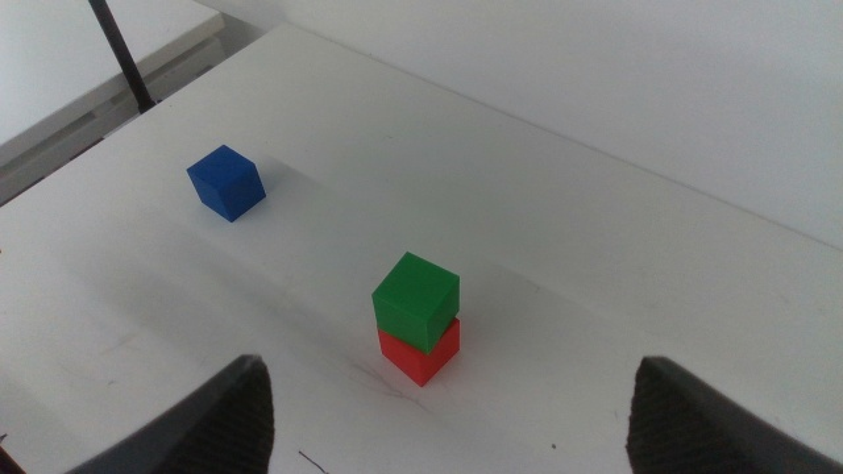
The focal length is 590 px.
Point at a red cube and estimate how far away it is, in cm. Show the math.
Location: (419, 364)
Opposite edges: (388, 359), (459, 348)
Size in pixels = √((459 - 388)² + (359 - 348)²) = 72 px
True size ≈ 6.2 cm
Distance = focal length · true size / size in pixels = 590 · 6.2 / 72 = 50.8 cm
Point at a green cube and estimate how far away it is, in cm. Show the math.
Location: (416, 294)
Opposite edges: (396, 337), (435, 264)
Size in pixels = √((435 - 396)² + (337 - 264)²) = 83 px
True size ≈ 6.8 cm
Distance = focal length · true size / size in pixels = 590 · 6.8 / 83 = 48.3 cm
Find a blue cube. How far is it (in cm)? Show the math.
Location: (224, 173)
Opposite edges: (209, 154), (246, 210)
Size in pixels = √((246 - 209)² + (210 - 154)²) = 67 px
True size ≈ 6.8 cm
Distance = focal length · true size / size in pixels = 590 · 6.8 / 67 = 59.9 cm
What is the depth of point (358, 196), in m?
0.658
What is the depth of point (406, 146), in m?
0.710
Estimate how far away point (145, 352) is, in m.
0.541
